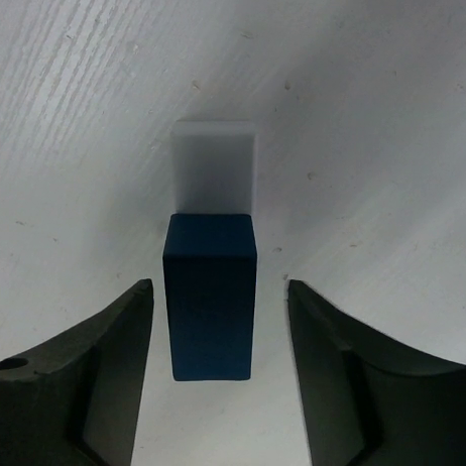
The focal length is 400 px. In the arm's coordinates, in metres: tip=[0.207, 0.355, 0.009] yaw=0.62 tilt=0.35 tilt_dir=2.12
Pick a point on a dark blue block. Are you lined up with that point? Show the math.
Dark blue block: pixel (211, 251)
Going straight down, the gripper lands at: (223, 277)
Error right in the picture ≈ -0.004 m
Error up in the picture ≈ 0.022 m
Picture right, in the arm's axes = (cos(yaw), sin(yaw)) = (cos(0.62), sin(0.62)) = (0.814, 0.581)
Picture up, in the arm's axes = (-sin(yaw), cos(yaw)) = (-0.581, 0.814)
Move = error right × picture right + error up × picture up = -0.004 × (0.814, 0.581) + 0.022 × (-0.581, 0.814) = (-0.016, 0.016) m
Target = tip + move = (0.207, 0.355) + (-0.016, 0.016) = (0.191, 0.371) m
Length of the move = √((-0.016)² + 0.016²) = 0.023 m
Lined up (within 0.02 m)? 0.023 ≥ 0.02, so no
